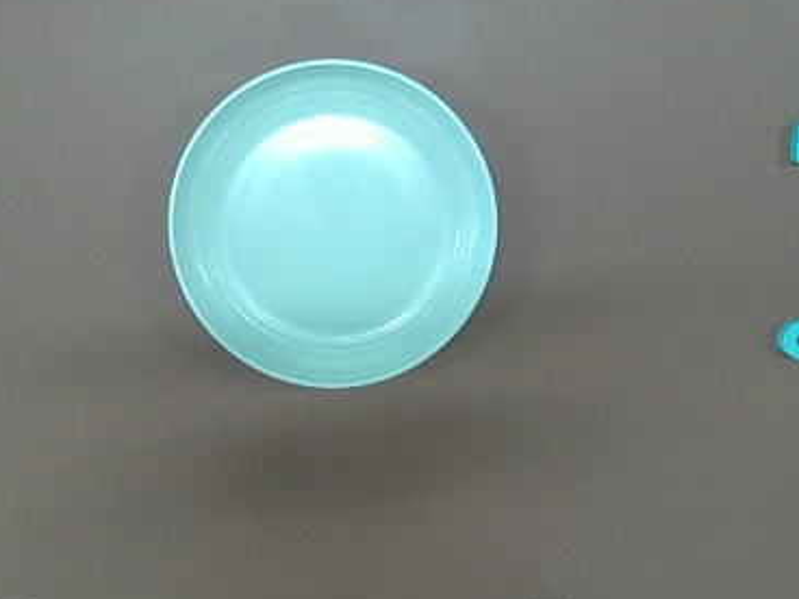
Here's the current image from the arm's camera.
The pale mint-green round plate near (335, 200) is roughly 195 millimeters across.
